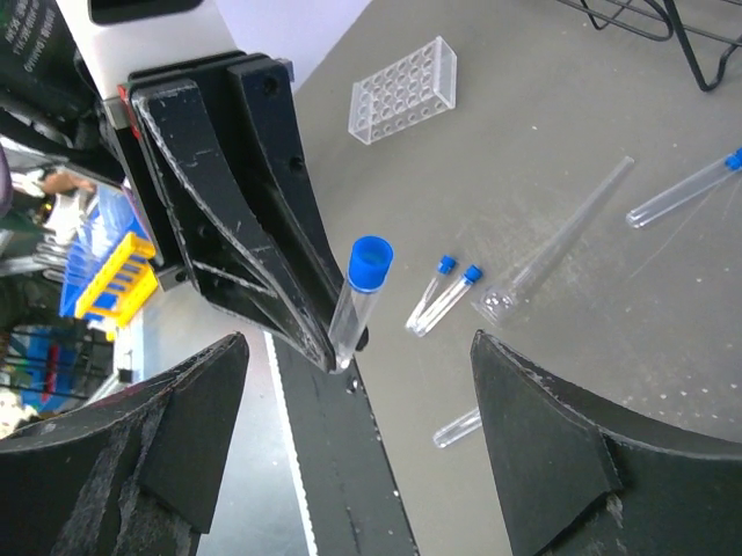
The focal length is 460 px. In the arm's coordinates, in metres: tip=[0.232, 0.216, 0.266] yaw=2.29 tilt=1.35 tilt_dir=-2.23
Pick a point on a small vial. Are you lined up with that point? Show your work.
Small vial: at (372, 254)
Going straight down, the gripper lands at: (584, 414)
Error right in the image: about 0.018 m (measured in the arm's xy plane; from this camera angle, the point appears left of the landing spot)
Error up in the image: about 0.021 m
Image right, in the arm's axes = (cos(yaw), sin(yaw)) = (cos(2.29), sin(2.29)) = (-0.659, 0.752)
Image up, in the arm's axes = (-sin(yaw), cos(yaw)) = (-0.752, -0.659)
Move = error right * image right + error up * image up = 0.018 * (-0.659, 0.752) + 0.021 * (-0.752, -0.659) = (-0.028, 0.000) m
New position = tip + move = (0.232, 0.216) + (-0.028, 0.000) = (0.204, 0.216) m
Length of the move = sqrt((-0.028)^2 + 0.000^2) = 0.028 m
Lined up (within 0.02 m)? 0.028 >= 0.02, so no
